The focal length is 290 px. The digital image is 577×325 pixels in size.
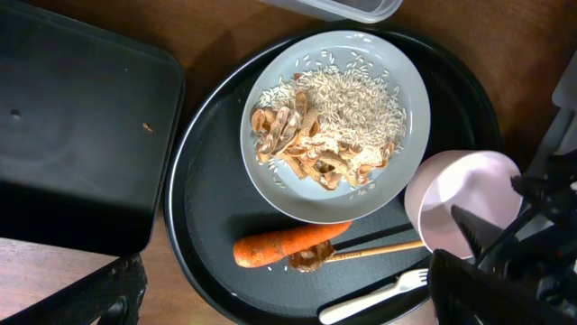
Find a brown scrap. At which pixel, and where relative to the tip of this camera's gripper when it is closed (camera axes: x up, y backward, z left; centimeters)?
[311,258], offset (-7.1, -22.4, -2.5)

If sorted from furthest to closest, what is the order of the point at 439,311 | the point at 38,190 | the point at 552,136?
the point at 552,136, the point at 38,190, the point at 439,311

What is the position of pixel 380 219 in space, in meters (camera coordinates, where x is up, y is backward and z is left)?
(-0.067, -0.342, -0.106)

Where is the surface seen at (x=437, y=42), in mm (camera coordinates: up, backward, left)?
(111, -270, -138)

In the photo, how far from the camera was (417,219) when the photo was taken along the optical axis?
291 millimetres

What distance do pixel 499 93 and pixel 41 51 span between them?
17.28 inches

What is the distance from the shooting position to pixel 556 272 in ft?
0.661

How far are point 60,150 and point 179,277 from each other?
6.94 inches

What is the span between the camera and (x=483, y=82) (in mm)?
309

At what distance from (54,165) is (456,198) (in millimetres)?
423

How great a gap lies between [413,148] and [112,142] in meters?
0.294

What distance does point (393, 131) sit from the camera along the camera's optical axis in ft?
0.980

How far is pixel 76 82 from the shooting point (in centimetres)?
24.9

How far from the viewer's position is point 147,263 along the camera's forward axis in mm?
316

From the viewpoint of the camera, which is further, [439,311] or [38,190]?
[38,190]

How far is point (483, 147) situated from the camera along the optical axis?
0.325 meters

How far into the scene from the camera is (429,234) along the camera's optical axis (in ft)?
1.074

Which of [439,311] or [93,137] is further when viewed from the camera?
[93,137]
